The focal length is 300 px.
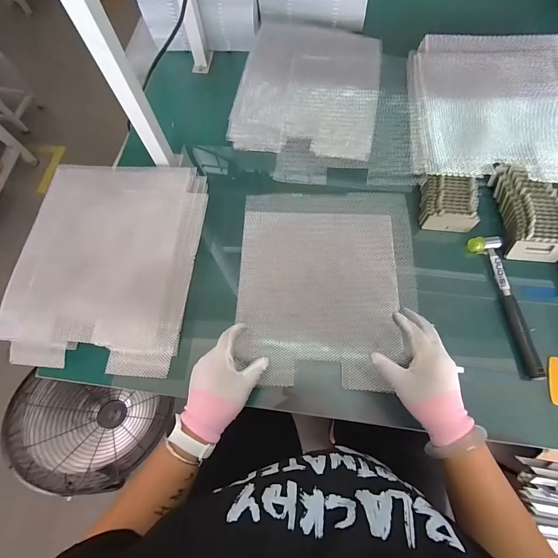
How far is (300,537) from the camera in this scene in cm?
24.4

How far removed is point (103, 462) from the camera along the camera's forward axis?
0.882 metres

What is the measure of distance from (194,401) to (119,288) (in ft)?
0.884

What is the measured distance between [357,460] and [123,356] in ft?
1.210

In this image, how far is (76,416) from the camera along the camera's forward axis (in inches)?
33.29

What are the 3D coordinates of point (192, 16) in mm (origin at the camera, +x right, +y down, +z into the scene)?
(-183, -557, 639)

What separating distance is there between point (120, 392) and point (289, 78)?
0.951 m

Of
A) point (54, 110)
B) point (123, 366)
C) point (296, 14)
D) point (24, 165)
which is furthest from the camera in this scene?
point (54, 110)

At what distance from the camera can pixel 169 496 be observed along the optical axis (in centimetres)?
35.4

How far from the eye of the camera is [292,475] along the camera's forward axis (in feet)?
0.952

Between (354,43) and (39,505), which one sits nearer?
(354,43)

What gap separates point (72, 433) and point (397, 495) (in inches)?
35.63

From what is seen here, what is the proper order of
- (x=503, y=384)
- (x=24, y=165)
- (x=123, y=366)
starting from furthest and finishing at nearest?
(x=24, y=165) → (x=503, y=384) → (x=123, y=366)

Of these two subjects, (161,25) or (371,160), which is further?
(161,25)

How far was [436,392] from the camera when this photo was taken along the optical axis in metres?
0.378

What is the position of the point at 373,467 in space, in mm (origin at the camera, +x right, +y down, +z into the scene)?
(98, 196, 314)

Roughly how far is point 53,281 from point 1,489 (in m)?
1.672

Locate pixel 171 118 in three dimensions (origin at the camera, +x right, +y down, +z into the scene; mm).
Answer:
(-286, -429, 803)

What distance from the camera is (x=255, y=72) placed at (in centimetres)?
61.4

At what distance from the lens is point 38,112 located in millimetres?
1632

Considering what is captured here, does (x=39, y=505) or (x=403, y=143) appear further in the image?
(x=39, y=505)

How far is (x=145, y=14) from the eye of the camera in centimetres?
67.0

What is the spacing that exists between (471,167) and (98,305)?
0.691m
